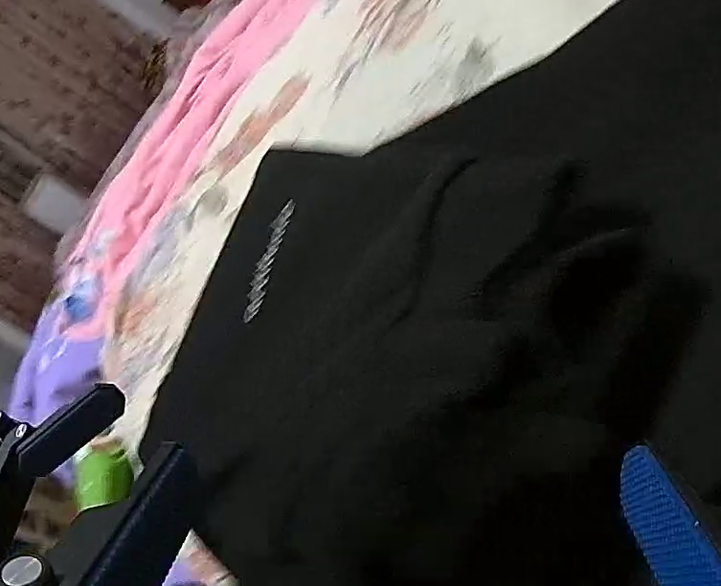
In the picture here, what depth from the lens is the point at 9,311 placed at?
367.8 centimetres

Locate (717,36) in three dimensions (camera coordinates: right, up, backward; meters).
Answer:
(0.120, 0.089, -0.161)

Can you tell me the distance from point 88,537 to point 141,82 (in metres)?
4.64

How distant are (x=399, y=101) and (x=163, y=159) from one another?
856mm

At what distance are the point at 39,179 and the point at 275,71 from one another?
3879 mm

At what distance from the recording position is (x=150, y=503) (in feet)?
0.30

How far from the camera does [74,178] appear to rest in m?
3.93

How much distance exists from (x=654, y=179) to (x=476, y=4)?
0.27 meters

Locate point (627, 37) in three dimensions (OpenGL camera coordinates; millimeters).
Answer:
(100, 98, -194)

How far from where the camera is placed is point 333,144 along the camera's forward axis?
17.59 inches

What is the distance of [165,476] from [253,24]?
1356 millimetres

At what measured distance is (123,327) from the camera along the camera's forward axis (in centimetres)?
65.2

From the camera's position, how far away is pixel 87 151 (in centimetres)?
395.6

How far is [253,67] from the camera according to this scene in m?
1.08

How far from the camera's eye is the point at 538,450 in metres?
0.13

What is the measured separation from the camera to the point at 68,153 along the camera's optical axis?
3.89 metres

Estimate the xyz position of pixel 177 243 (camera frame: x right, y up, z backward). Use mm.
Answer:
(-207, 55, -645)

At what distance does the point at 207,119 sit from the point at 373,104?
0.76 meters

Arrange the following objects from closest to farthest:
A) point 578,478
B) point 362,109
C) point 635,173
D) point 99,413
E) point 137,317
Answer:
point 578,478 → point 635,173 → point 99,413 → point 362,109 → point 137,317

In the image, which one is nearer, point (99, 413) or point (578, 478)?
point (578, 478)

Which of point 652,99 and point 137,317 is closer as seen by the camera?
point 652,99

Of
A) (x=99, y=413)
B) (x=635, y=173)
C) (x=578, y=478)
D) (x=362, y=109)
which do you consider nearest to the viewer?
(x=578, y=478)

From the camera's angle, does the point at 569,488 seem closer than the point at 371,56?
Yes
